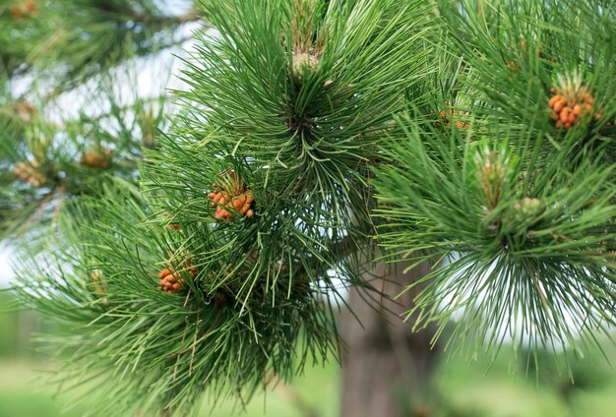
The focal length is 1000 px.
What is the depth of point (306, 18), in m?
1.177
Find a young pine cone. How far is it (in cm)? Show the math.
Pixel: (571, 101)
Endpoints: (570, 128), (575, 73)
Size in the image = sqrt((575 - 570)**2 + (128 - 73)**2) = 55 px
Physical size ~ 5.8 cm
Depth = focal length * physical size / size in the image = 1000 * 5.8 / 55 = 105.5 cm
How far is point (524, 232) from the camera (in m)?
1.049
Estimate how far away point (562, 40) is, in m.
1.101
